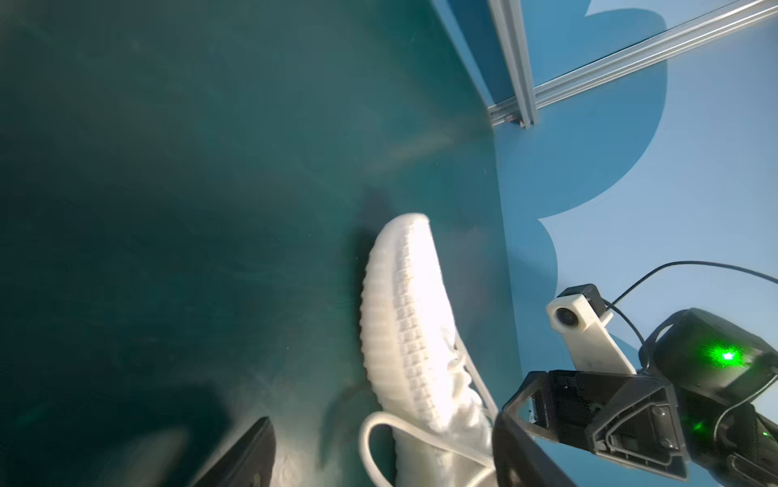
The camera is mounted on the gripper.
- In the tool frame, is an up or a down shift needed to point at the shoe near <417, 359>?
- Down.
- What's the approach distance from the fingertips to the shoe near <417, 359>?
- Approximately 0.051 m.
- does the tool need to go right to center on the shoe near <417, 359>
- yes
